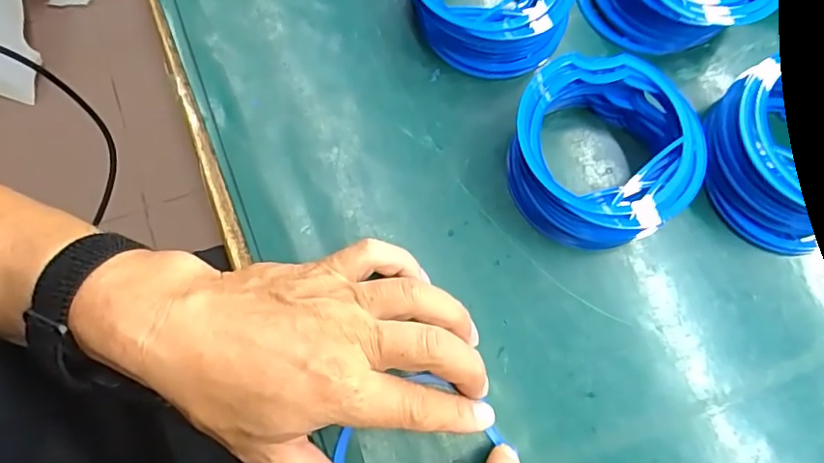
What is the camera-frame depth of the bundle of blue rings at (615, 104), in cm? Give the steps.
Opposite edges: (508, 151), (707, 151)
Real span across the view ≈ 11.3 cm
Apparent span = 707 - 508 = 199 px
Focal length ≈ 540 px
Distance from the camera = focal length * real span / apparent span = 540 * 11.3 / 199 = 30.7 cm
